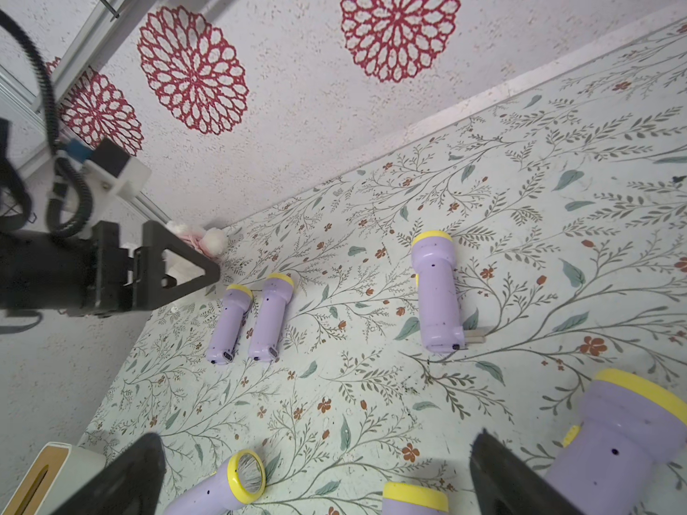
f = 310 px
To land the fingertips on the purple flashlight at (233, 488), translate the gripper 8.3 centimeters to the left, 21.8 centimeters down and 12.2 centimeters forward.
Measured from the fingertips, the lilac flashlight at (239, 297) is 44.4 centimeters away.
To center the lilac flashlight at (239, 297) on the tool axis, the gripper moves 13.4 centimeters to the left and 17.4 centimeters down.
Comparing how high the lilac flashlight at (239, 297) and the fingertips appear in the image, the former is higher.
